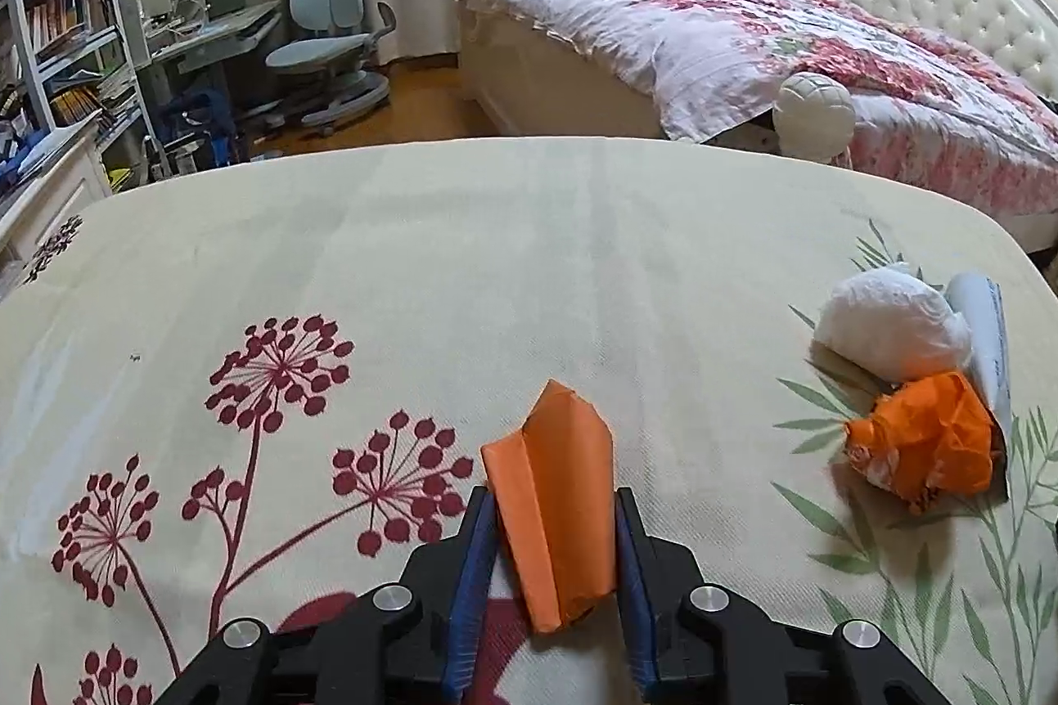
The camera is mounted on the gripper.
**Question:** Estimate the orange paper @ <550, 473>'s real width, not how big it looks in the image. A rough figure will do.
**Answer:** 3 centimeters

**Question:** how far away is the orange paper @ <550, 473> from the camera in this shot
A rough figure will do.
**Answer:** 11 centimeters

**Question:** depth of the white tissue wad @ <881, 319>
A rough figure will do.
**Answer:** 14 centimeters

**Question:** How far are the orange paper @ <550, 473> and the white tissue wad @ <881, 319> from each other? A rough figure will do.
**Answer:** 12 centimeters

